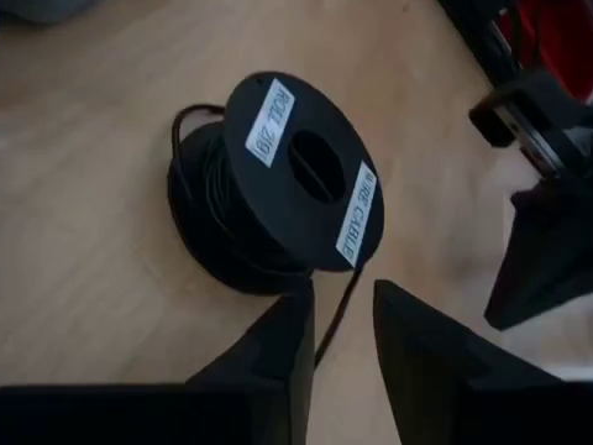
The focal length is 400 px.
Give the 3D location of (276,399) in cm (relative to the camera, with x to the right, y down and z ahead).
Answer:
(-0.2, 2.1, 4.8)

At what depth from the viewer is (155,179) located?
0.361 feet

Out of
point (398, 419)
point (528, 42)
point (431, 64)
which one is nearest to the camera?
point (398, 419)

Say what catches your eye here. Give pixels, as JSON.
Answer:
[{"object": "cord", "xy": [281, 179]}]

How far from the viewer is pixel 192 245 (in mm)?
110

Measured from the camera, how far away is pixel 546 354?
243 millimetres

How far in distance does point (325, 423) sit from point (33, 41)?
0.131 meters

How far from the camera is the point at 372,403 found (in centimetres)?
13.6

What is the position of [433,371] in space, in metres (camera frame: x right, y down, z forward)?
(0.023, 0.025, 0.066)

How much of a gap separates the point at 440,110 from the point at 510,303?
12.7 cm

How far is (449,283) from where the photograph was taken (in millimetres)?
195

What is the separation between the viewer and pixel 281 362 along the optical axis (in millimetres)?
62

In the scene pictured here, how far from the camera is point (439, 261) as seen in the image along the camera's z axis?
195mm

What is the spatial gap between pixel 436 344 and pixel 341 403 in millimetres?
71

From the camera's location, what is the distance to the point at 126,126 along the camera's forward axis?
0.109m

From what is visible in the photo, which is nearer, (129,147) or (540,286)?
(129,147)

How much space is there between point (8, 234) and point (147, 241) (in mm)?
29

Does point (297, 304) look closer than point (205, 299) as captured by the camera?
Yes
